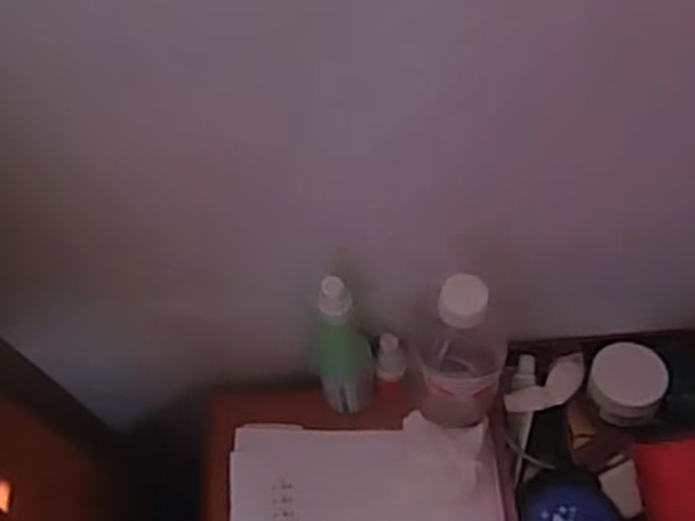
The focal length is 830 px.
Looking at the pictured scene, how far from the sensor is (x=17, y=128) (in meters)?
0.601

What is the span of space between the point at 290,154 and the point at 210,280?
5.23 inches

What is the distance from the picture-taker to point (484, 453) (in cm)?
64.0

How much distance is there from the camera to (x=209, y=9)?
700mm

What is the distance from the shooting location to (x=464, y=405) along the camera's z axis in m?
0.643

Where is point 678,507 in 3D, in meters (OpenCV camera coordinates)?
(0.228, 0.170, 0.573)

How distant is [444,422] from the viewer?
64.2 centimetres

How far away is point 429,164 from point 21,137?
34.2 cm

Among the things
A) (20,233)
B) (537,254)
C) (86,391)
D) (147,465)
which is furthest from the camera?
(147,465)

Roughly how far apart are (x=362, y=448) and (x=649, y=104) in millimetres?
368

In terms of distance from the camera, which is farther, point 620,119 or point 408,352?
point 620,119

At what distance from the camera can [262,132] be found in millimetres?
729

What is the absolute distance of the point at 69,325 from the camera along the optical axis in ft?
2.118

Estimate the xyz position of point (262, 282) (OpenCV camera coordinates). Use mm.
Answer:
(-73, 19, 722)

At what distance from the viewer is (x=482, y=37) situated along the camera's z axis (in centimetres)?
74.4

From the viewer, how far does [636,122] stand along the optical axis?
699mm

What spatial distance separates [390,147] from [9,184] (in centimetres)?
32.2

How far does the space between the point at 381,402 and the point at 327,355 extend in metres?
0.077

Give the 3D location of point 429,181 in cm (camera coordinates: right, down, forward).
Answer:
(7.4, -7.1, 75.1)

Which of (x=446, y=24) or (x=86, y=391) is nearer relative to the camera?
(x=86, y=391)

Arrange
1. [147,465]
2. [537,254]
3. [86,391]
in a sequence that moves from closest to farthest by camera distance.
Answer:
[86,391], [537,254], [147,465]

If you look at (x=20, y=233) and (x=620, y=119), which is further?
(x=620, y=119)

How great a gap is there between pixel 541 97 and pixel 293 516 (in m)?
0.415
